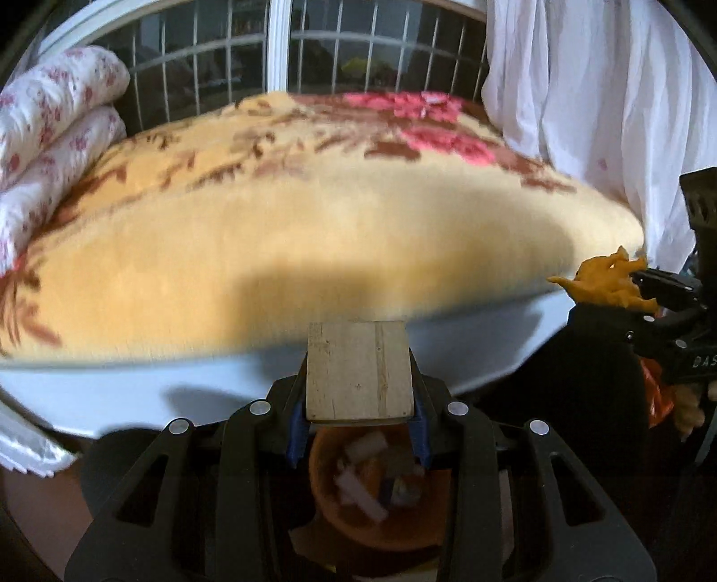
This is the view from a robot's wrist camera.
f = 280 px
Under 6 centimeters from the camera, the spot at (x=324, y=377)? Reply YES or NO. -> NO
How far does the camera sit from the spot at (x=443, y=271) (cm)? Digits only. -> 19.4
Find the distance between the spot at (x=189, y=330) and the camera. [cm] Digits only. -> 15.0
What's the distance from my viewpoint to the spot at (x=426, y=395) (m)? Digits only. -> 0.085
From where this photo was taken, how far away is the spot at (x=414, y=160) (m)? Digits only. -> 0.381
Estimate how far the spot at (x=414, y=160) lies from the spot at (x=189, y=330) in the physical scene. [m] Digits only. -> 0.374
